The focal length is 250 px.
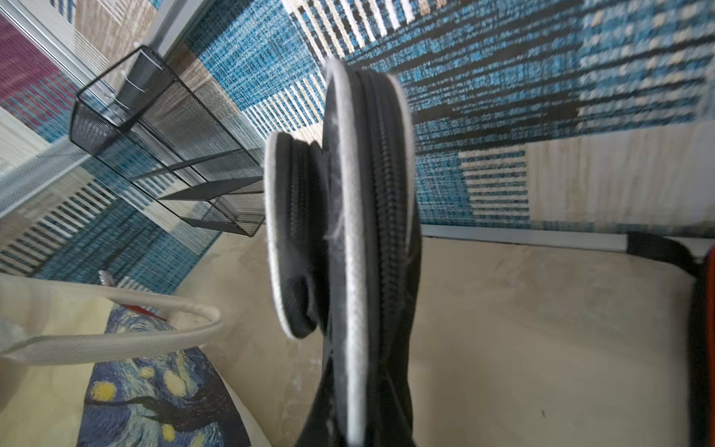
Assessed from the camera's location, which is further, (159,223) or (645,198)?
(159,223)

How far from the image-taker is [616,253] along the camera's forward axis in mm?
258

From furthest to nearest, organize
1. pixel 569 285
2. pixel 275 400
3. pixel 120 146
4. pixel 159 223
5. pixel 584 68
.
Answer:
pixel 159 223
pixel 120 146
pixel 275 400
pixel 569 285
pixel 584 68

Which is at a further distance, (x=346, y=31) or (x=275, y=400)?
(x=275, y=400)

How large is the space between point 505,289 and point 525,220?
10.4 cm

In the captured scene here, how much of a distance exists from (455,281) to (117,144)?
865mm

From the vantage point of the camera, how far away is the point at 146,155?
70.5 centimetres

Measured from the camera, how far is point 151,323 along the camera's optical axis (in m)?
0.29

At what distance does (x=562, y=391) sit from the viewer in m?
0.21

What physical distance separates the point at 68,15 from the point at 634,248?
0.92 meters

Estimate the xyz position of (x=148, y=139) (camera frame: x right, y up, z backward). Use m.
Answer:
(-0.552, 0.206, -0.676)

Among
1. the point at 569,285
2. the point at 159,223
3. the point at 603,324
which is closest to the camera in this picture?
the point at 603,324

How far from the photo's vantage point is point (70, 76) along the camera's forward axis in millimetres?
595

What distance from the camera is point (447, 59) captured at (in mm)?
249

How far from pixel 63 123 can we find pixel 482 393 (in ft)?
3.14

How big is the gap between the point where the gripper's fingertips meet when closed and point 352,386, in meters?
0.04

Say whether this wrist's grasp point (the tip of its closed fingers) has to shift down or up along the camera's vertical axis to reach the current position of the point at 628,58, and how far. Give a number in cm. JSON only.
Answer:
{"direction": "up", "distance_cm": 16.5}

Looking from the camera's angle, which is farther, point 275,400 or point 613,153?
point 275,400

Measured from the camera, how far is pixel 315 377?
333 millimetres

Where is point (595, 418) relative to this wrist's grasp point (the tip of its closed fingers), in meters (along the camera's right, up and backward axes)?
(0.190, -0.094, -0.102)

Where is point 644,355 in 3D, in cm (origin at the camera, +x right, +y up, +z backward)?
(23.9, -10.3, -20.5)

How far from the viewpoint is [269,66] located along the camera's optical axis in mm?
357

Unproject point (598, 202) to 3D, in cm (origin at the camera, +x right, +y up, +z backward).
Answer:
(26.8, 1.9, -27.3)

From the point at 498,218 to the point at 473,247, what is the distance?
58 millimetres

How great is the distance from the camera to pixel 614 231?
0.29 metres

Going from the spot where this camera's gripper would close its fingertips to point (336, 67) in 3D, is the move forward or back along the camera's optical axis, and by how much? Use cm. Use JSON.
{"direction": "back", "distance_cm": 3.1}

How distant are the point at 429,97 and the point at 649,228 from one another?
268mm
